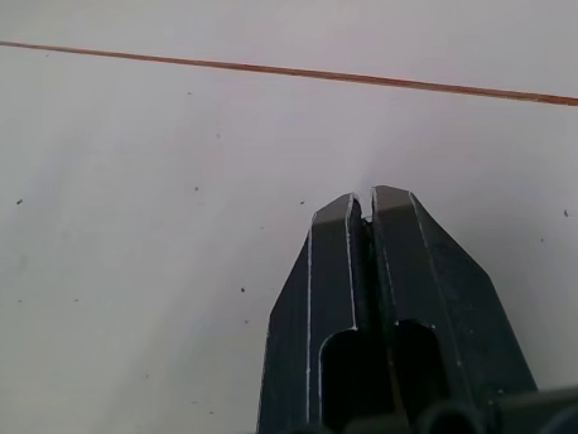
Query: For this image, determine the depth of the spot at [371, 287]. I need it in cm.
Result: Roughly 7.4 cm
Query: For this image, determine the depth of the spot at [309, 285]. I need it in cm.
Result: Roughly 7.2 cm
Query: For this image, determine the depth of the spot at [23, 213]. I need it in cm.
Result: Roughly 18.0 cm
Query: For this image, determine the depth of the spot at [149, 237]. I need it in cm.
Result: Roughly 14.8 cm
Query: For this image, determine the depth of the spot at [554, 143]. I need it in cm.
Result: Roughly 11.6 cm
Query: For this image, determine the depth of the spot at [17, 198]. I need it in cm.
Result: Roughly 18.7 cm
